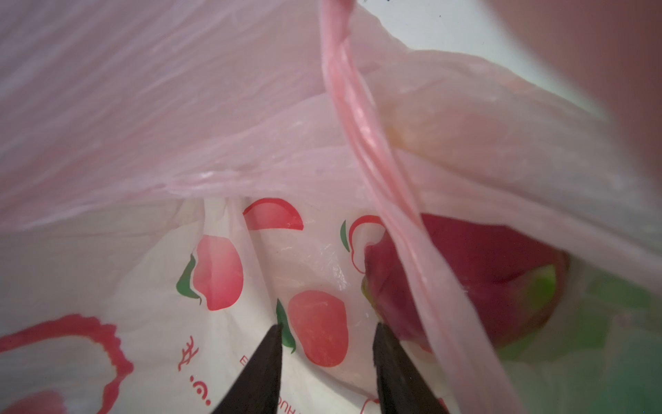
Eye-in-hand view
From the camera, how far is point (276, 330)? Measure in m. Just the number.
0.090

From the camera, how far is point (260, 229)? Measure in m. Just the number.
0.203

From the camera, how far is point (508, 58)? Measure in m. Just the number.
0.220

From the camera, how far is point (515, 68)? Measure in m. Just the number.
0.216

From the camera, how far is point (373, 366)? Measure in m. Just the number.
0.181

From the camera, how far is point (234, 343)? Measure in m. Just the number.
0.193

